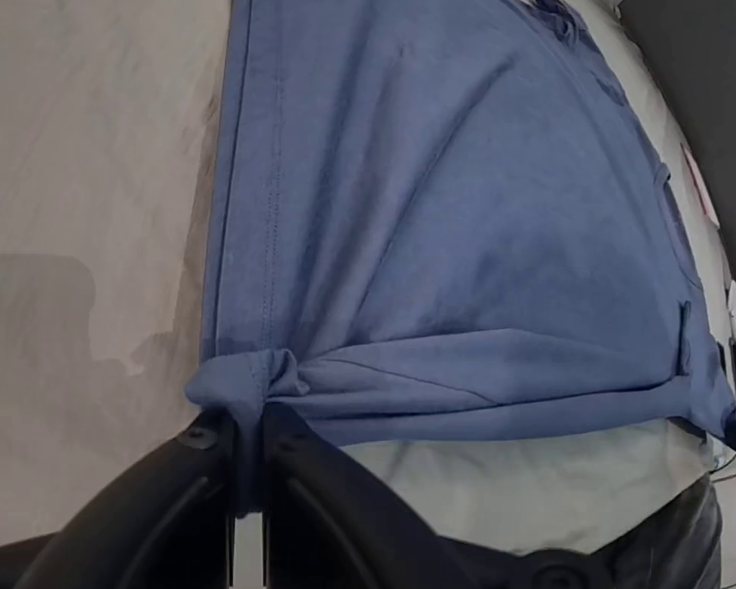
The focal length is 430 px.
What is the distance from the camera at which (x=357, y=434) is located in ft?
0.56

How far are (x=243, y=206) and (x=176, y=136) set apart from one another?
4.4 centimetres

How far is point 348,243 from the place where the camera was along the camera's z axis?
7.77 inches

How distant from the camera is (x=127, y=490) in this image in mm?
65

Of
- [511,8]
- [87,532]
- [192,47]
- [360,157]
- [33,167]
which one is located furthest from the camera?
[511,8]

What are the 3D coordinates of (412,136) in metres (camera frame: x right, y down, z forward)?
(0.029, -0.091, 0.242)

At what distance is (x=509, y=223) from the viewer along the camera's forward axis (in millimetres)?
274

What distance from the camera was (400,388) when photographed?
7.24 inches

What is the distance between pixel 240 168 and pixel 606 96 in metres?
0.62

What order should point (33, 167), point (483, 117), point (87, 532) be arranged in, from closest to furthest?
point (87, 532), point (33, 167), point (483, 117)

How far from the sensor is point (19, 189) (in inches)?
4.62

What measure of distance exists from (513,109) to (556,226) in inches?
4.21

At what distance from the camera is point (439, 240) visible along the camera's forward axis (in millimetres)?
231

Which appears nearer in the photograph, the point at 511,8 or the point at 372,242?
the point at 372,242

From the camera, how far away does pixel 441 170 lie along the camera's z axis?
25.0 centimetres

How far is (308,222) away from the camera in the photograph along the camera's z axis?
18.6 cm

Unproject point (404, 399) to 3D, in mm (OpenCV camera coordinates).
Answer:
(17, 45, 184)

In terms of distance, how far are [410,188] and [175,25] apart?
0.15 m

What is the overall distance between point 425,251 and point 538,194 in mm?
141

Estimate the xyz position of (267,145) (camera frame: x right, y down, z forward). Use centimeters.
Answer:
(-4.4, -6.7, 18.2)

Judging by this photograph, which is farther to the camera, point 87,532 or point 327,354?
point 327,354

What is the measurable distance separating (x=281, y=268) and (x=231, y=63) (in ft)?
0.36

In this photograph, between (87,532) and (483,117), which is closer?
(87,532)
